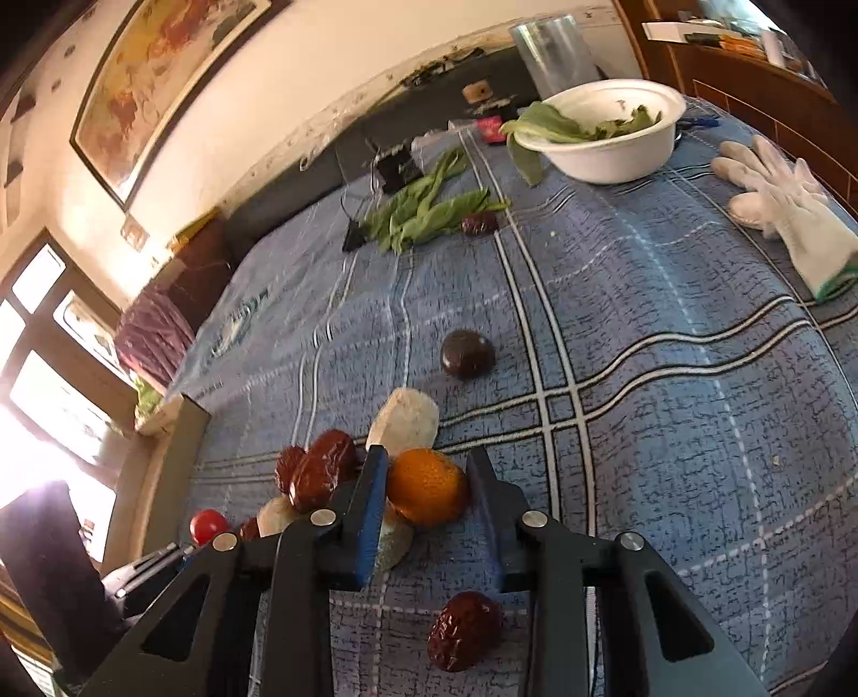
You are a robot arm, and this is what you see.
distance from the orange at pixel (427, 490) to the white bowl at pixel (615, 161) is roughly 0.230 meters
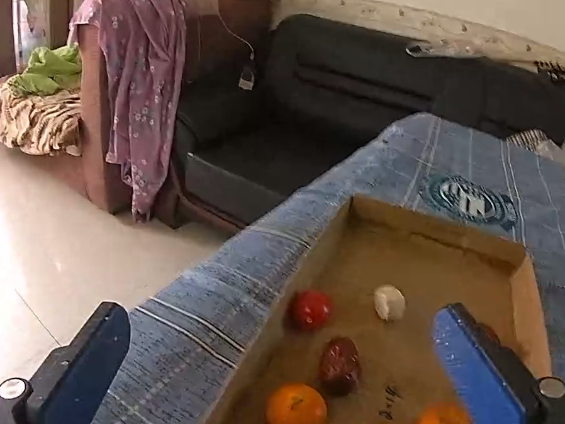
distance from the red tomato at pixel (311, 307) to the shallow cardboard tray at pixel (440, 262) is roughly 0.170 meters
